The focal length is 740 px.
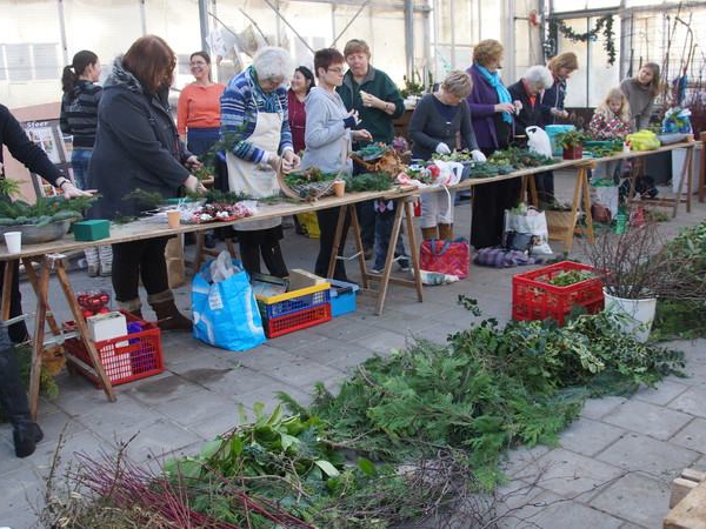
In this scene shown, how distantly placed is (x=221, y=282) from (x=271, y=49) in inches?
60.5

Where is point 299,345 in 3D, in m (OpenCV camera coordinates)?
(-0.34, 0.51, 4.74)

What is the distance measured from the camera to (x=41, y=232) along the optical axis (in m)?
3.75

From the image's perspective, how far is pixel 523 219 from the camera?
22.0 feet

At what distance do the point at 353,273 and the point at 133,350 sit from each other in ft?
8.70

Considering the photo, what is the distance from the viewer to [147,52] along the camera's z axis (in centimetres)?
418

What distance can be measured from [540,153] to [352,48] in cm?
202

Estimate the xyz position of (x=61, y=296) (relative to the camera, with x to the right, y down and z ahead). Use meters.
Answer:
(-2.45, 0.27, 6.31)

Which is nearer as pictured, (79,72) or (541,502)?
(541,502)

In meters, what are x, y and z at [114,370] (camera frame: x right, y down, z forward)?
(-1.33, 0.59, 4.17)

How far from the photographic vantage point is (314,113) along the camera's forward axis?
218 inches

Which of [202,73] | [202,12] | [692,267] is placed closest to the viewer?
[692,267]

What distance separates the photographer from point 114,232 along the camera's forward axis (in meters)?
4.05

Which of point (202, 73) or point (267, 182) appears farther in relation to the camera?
point (202, 73)

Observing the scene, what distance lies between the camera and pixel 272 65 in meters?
4.77

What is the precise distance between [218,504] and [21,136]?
2.79 meters

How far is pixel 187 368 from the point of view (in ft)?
14.5

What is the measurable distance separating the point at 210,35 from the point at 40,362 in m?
5.96

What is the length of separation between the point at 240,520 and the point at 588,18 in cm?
1309

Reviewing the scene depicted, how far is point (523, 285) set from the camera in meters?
4.80

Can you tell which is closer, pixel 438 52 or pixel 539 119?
pixel 539 119

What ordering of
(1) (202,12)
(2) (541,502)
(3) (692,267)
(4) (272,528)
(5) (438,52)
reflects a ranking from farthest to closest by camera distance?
(5) (438,52) > (1) (202,12) > (3) (692,267) > (2) (541,502) > (4) (272,528)

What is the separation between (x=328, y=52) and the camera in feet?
18.3
